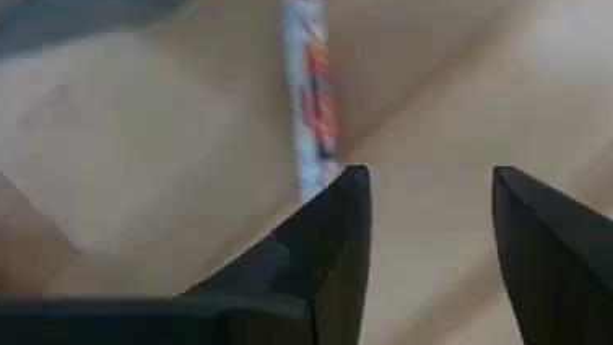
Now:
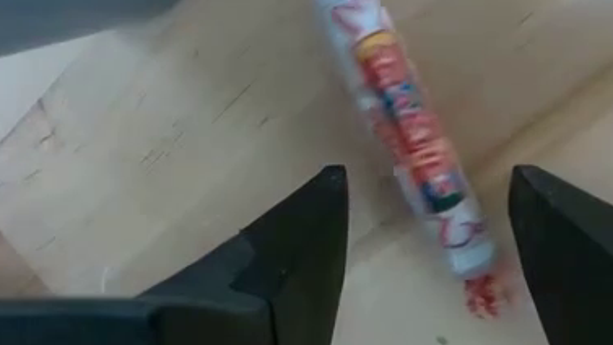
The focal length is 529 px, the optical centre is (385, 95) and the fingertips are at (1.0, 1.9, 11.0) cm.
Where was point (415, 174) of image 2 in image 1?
[316, 133]
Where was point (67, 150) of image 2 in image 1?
[80, 124]
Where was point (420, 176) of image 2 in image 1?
[318, 134]
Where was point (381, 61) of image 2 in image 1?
[318, 59]
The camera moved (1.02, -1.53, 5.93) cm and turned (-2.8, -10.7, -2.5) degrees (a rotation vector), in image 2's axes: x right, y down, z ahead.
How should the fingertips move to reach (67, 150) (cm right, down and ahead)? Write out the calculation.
In image 1: (80, 124)
Lens distortion: small
With the camera's turn undone = (80, 124) rotated by (2.8, 10.7, 2.5) degrees = (200, 87)
Parallax in x = 200 − 67 = 133 px
Pixels from centre = 200 − 385 = -185 px
Depth = (focal length × move right − pixels from centre × move ahead) ÷ parallax = (529 × 1.02 − (-185) × 5.93) ÷ 133 = (539.58 − (-1097.05)) ÷ 133 = 1636.63 ÷ 133 = 12.3 cm
Right of the camera = (x − centre x) × depth ÷ focal length = (67 − 385) × 12.3 ÷ 529 = -7.4 cm
Down from the camera = (y − centre y) × depth ÷ focal length = (150 − 95) × 12.3 ÷ 529 = 1.3 cm
Offset = (right, down, depth) − fingertips = (-7.4, 1.3, 12.3) − (1.0, 1.9, 11.0) = (-8.4, -0.6, 1.3) cm
Between the fingers? no
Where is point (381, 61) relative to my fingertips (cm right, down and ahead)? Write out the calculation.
In image 1: (318, 59)
Lens distortion: small
With the camera's turn undone = (318, 59) rotated by (2.8, 10.7, 2.5) degrees = (419, 32)
Parallax in x = 419 − 381 = 38 px
Pixels from centre = 419 − 385 = 34 px
Depth = (focal length × move right − pixels from centre × move ahead) ÷ parallax = (529 × 1.02 − 34 × 5.93) ÷ 38 = (539.58 − 201.62) ÷ 38 = 337.96 ÷ 38 = 8.9 cm
Right of the camera = (x − centre x) × depth ÷ focal length = (381 − 385) × 8.9 ÷ 529 = -0.1 cm
Down from the camera = (y − centre y) × depth ÷ focal length = (61 − 95) × 8.9 ÷ 529 = -0.6 cm
Offset = (right, down, depth) − fingertips = (-0.1, -0.6, 8.9) − (1.0, 1.9, 11.0) = (-1.1, -2.5, -2.1) cm
Between the fingers? no
